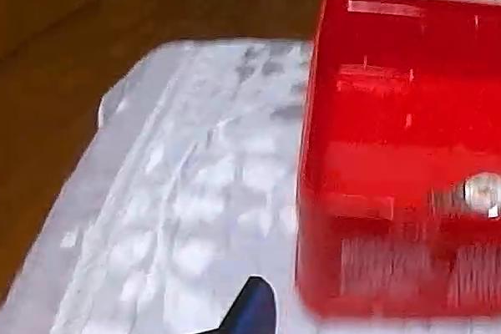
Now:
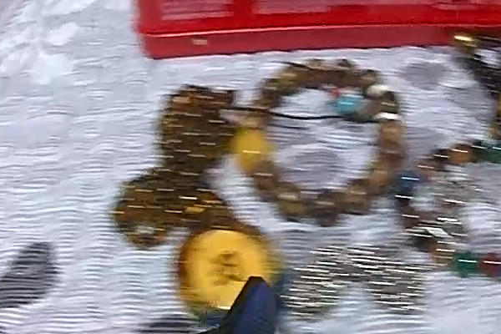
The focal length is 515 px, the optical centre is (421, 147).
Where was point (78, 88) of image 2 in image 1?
out of view
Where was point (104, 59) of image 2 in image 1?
hidden
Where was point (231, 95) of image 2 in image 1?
out of view
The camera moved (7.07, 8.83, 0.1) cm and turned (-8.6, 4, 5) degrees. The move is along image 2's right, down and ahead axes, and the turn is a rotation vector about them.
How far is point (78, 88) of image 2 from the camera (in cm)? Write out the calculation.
Match in image 1: out of view, so can't triangulate
Depth ≈ 19.1 cm
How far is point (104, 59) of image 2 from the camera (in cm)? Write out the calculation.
Match in image 1: hidden, so can't triangulate
Depth ≈ 20.9 cm
